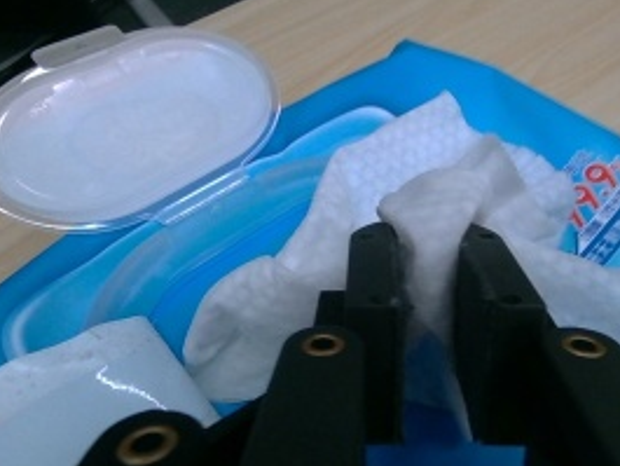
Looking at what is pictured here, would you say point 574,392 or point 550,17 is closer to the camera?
point 574,392

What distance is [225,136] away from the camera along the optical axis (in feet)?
0.510

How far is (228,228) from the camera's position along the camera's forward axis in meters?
0.142

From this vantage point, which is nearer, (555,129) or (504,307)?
(504,307)

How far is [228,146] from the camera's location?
0.504ft

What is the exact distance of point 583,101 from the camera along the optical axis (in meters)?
0.226

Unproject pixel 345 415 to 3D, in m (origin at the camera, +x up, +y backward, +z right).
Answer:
(-0.020, -0.057, 0.004)

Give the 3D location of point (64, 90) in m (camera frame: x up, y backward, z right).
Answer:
(0.043, -0.163, -0.073)

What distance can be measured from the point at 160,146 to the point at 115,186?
0.054 feet

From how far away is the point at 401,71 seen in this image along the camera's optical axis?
16.0 centimetres

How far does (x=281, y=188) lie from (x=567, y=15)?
0.226 metres

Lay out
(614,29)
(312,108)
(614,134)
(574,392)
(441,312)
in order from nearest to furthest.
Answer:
(574,392) → (441,312) → (614,134) → (312,108) → (614,29)

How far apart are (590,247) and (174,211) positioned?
0.108 m

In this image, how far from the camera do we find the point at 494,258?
0.085 m

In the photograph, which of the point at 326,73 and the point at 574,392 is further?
the point at 326,73

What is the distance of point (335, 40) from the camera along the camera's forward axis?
289 millimetres

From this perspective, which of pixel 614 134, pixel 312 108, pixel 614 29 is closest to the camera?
pixel 614 134

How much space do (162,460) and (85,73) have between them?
13.9 centimetres

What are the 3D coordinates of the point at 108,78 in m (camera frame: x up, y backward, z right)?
(0.046, -0.161, -0.060)

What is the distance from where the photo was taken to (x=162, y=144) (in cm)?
15.1

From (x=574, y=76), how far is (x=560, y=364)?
223mm

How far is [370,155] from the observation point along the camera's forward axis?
12.9 cm
